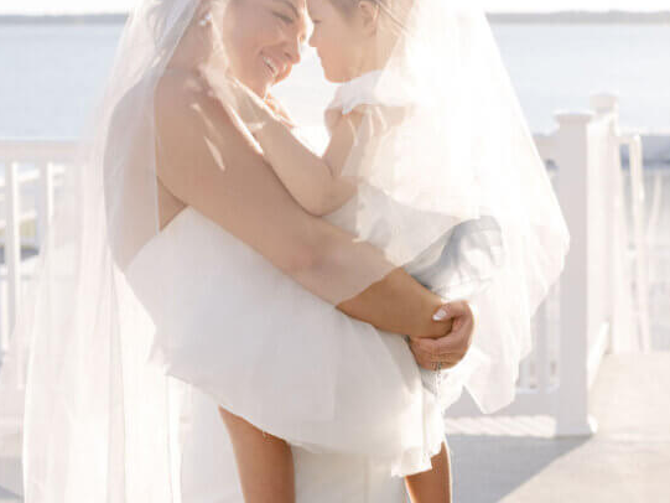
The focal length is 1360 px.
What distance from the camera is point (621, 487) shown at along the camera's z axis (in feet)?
14.4

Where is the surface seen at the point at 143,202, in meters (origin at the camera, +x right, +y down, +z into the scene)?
(-0.29, -0.07, 2.04)

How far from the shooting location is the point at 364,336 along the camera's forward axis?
2021 mm

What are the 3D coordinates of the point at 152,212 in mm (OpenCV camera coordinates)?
(-273, -59, 2040)

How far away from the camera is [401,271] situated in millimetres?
2022

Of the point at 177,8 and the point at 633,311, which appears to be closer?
the point at 177,8

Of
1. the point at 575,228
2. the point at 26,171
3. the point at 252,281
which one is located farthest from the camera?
the point at 26,171

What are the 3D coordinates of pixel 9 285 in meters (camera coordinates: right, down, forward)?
(-1.24, 0.13, 5.21)

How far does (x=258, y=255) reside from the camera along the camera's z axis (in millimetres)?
1997

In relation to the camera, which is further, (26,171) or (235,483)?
(26,171)

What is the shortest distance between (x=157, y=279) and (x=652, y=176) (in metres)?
33.9

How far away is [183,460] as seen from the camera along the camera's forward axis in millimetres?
2262

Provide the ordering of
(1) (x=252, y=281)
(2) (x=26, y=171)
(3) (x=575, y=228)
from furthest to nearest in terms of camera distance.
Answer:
(2) (x=26, y=171), (3) (x=575, y=228), (1) (x=252, y=281)

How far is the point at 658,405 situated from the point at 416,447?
3559mm

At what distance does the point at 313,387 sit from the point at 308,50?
0.65m

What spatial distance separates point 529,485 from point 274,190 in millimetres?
2695

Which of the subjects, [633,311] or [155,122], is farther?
[633,311]

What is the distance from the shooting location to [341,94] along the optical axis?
2004 mm

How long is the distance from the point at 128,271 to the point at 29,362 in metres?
0.37

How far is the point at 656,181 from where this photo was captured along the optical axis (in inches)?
1291

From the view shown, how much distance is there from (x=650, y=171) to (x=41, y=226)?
105ft

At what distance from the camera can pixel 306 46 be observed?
2.30 m

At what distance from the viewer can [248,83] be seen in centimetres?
209
